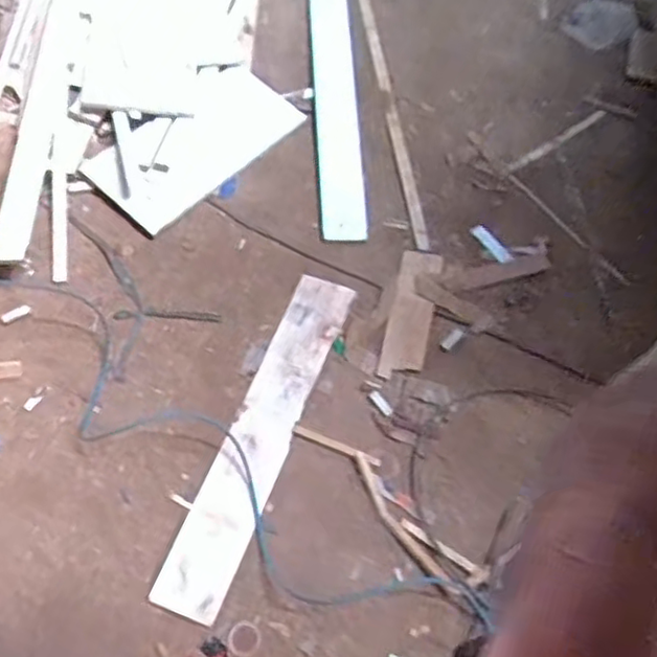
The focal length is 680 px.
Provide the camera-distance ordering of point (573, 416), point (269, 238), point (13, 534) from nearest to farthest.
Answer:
point (13, 534)
point (573, 416)
point (269, 238)

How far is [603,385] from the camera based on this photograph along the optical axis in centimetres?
176.7

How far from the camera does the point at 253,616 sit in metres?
1.45

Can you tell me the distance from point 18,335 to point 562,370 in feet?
4.62

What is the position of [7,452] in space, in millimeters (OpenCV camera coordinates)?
(-776, 300, 1642)

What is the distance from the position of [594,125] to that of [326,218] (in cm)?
97.4

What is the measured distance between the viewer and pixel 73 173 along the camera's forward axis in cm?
197.1

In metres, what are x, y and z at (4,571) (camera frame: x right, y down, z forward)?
(-0.729, 0.548, 1.528)

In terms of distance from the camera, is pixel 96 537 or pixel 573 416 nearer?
pixel 96 537

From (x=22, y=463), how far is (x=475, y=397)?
3.658ft

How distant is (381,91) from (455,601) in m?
1.52

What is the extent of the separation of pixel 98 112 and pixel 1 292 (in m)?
0.63

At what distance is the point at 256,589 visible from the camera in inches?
57.88

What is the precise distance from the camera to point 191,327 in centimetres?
177.0

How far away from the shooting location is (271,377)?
66.69 inches

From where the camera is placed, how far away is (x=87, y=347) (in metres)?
1.75

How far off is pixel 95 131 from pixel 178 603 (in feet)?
4.48

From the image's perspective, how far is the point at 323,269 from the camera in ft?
6.02

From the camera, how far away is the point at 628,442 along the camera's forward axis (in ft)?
5.38

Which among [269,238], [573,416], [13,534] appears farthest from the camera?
[269,238]

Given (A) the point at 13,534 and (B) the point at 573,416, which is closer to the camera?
(A) the point at 13,534

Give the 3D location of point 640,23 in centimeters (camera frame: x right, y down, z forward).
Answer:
(107.5, -105.0, 233.5)
